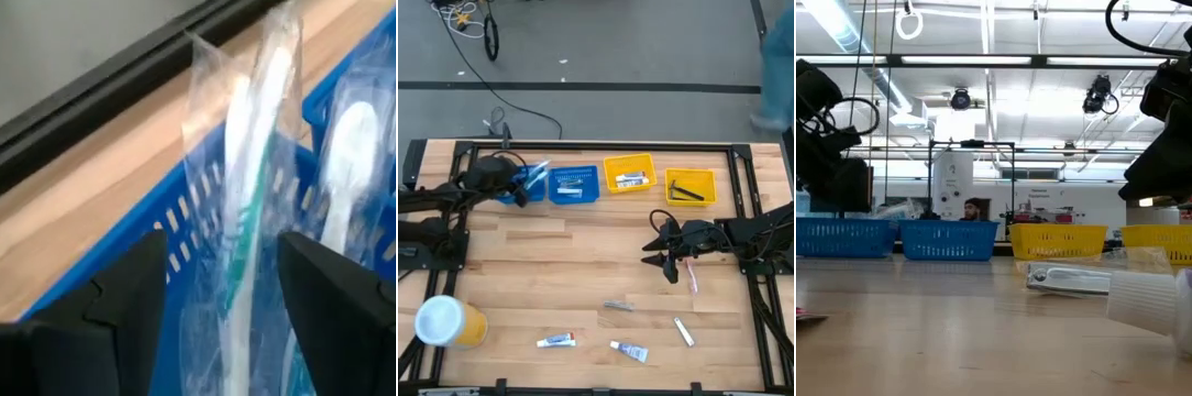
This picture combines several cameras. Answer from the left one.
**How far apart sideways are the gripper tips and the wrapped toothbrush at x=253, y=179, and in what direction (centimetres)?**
1.1 cm to the right

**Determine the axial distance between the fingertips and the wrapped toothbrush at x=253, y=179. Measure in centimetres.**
2.4 cm

